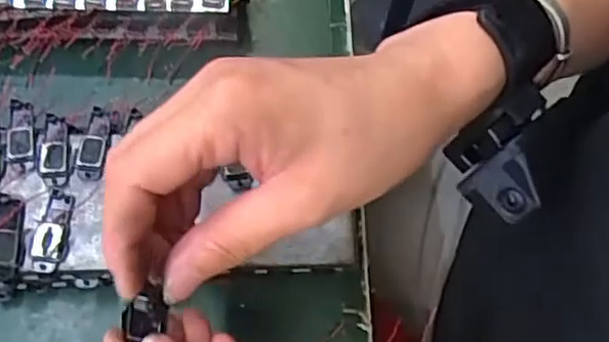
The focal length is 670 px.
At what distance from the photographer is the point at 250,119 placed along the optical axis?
0.217 m

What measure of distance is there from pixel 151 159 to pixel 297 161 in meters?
0.049

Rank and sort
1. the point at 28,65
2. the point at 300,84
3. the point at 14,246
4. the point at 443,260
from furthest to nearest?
the point at 443,260, the point at 28,65, the point at 14,246, the point at 300,84

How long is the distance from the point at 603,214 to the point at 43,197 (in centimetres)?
25.3

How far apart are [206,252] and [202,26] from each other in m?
0.185

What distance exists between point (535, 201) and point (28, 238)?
0.727ft

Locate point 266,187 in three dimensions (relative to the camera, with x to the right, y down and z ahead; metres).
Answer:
(-0.013, 0.006, 0.231)

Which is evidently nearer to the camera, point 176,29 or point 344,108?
point 344,108

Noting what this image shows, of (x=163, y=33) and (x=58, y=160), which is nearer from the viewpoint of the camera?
(x=58, y=160)

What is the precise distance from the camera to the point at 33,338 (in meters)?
0.311

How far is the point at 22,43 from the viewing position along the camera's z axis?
0.359 metres

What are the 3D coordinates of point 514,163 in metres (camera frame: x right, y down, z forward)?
(0.082, -0.003, 0.266)

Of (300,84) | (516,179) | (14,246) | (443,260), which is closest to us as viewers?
(300,84)

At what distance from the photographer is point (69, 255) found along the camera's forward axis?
0.303m

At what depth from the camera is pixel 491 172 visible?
27.5 cm

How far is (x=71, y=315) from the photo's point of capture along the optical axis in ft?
1.038

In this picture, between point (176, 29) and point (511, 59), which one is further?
point (176, 29)

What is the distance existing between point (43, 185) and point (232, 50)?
0.135 m

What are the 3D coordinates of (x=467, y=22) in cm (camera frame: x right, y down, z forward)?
(6.4, -5.9, 26.6)

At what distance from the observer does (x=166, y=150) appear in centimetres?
21.3

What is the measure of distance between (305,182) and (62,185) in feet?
0.474

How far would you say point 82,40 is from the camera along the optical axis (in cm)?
37.1

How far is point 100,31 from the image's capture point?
0.373 m
